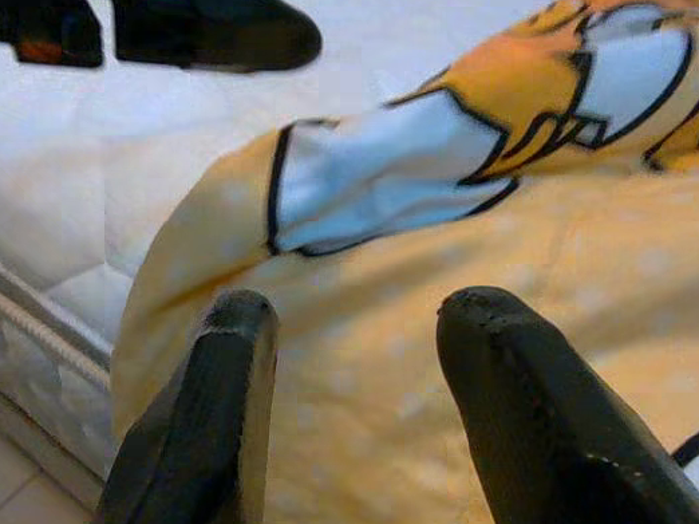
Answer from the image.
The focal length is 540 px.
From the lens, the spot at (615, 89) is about 0.290 metres away.
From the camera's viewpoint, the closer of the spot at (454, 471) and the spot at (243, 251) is the spot at (454, 471).
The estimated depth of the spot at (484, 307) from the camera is 0.091 metres.
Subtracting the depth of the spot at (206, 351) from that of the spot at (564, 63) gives 0.208 metres.
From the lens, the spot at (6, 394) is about 0.511 metres away.
